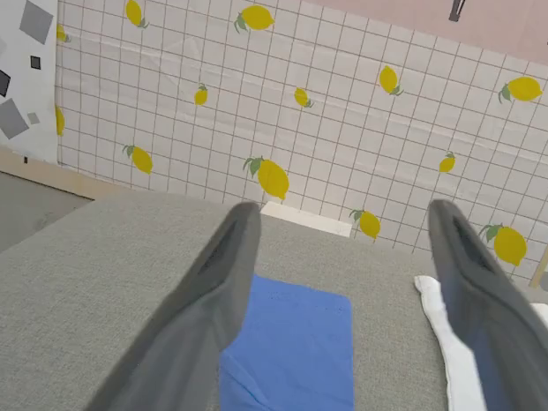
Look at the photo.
(1) What distance is there between the point at (529,68) and the blue sleeve at pixel (297,377)? (in mm)
Solution: About 828 mm.
(2) Which of the blue sleeve at pixel (297,377) and the point at (386,231) is the camera farther from?
Solution: The point at (386,231).
(3) How far into the scene is the point at (361,70), counting from the camera? (in mm)
Solution: About 922 mm.
